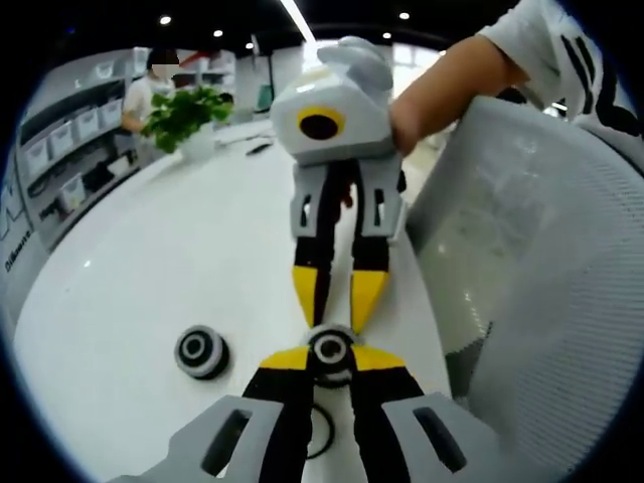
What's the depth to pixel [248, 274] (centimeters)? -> ~20 cm.
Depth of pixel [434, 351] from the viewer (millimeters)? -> ~131 mm.
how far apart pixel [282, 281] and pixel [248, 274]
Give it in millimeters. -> ~38 mm.
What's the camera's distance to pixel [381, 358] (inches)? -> ~3 in.
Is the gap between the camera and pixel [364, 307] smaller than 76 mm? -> No.
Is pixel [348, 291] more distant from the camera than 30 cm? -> No.
